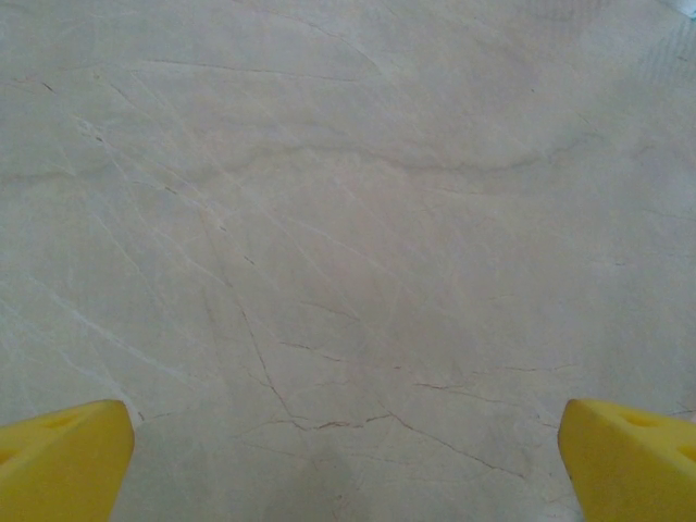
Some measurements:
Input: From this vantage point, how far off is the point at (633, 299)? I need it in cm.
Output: about 23.1 centimeters
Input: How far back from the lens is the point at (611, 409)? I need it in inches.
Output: about 3.3 inches
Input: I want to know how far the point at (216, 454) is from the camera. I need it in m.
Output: about 0.128 meters
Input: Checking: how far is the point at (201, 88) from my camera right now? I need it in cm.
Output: about 18.4 centimeters
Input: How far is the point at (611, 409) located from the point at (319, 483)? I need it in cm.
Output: about 9.0 centimeters
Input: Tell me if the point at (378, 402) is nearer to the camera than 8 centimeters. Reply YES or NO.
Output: NO
